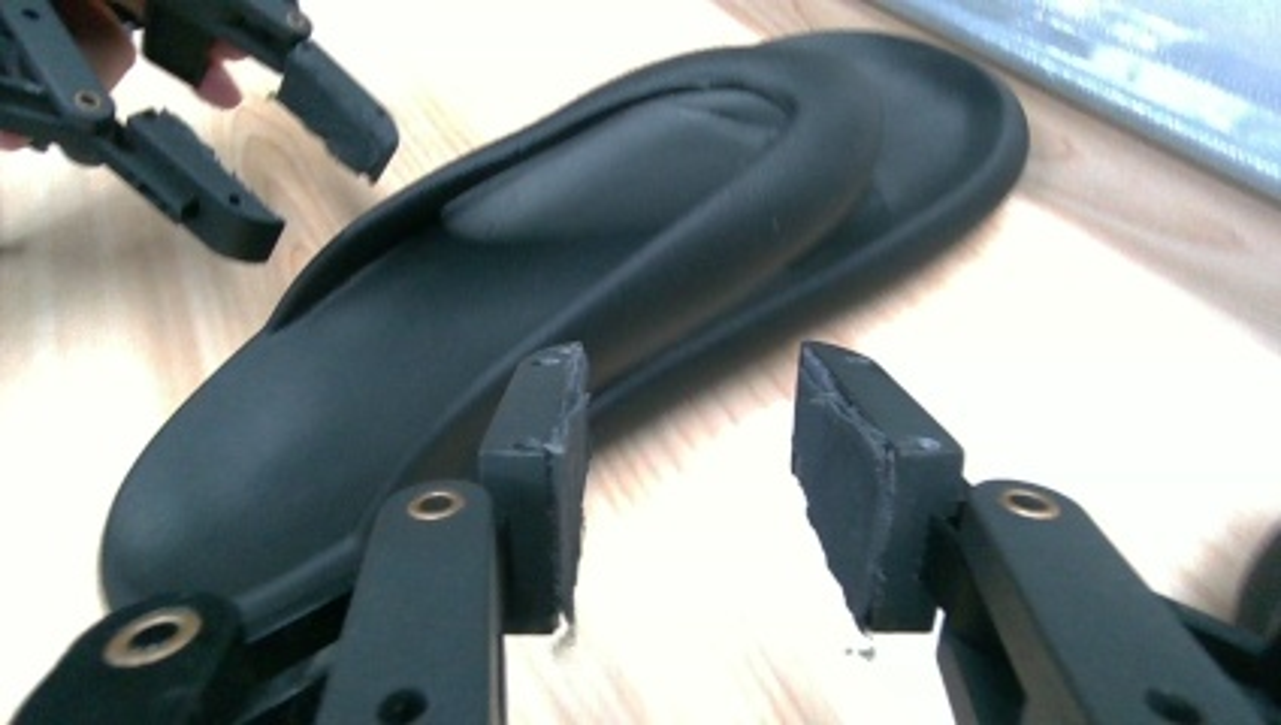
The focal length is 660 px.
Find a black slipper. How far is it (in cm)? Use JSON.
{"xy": [741, 185], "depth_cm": 14.2}
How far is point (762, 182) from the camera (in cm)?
14.3
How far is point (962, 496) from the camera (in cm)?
7.2
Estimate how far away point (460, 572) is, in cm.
6.1
